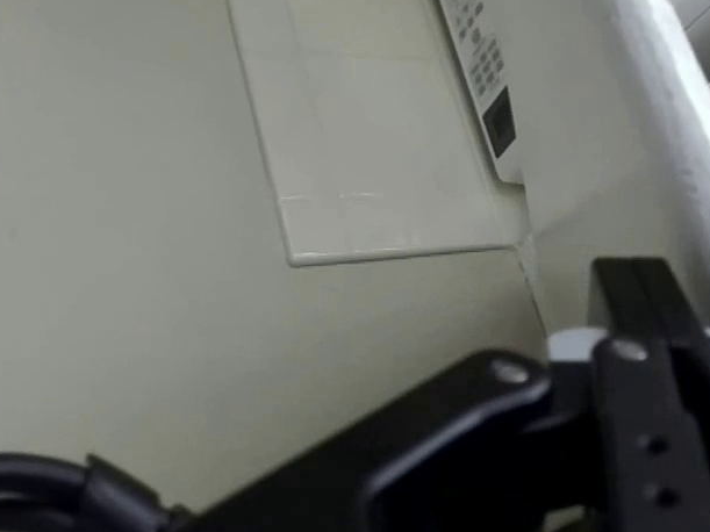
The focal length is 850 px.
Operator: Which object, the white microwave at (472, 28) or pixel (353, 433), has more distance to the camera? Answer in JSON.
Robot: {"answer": "white microwave at (472, 28)"}
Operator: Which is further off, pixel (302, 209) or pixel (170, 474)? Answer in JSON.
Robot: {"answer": "pixel (302, 209)"}
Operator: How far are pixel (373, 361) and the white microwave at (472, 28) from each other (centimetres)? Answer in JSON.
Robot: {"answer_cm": 33.6}
